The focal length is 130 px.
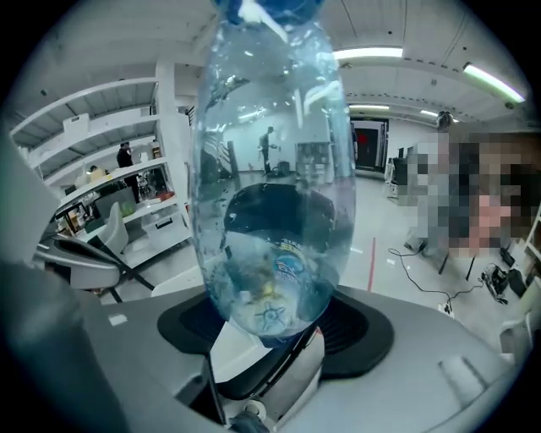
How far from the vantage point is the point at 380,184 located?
11.558 ft

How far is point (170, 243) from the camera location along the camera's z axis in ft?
3.789

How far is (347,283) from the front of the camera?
0.851 m

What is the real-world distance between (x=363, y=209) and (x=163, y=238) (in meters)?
2.905

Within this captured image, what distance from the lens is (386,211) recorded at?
1848 mm

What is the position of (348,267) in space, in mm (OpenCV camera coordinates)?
(691, 420, 984)

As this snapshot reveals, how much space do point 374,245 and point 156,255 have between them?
2.543m

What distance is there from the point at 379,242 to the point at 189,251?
219.6cm

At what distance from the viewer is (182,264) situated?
114.2 cm

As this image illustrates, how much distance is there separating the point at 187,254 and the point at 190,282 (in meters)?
1.229

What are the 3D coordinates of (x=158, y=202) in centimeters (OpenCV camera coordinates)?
(-110.9, -17.4, 101.8)

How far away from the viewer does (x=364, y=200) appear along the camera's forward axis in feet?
7.682

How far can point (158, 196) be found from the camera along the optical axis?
1060mm

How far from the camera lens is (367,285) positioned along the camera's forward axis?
0.791m

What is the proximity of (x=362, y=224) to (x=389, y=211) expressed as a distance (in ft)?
3.028

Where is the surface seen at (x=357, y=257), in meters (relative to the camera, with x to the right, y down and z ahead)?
(0.849, 0.364, 1.069)

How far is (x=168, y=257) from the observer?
1.221 metres
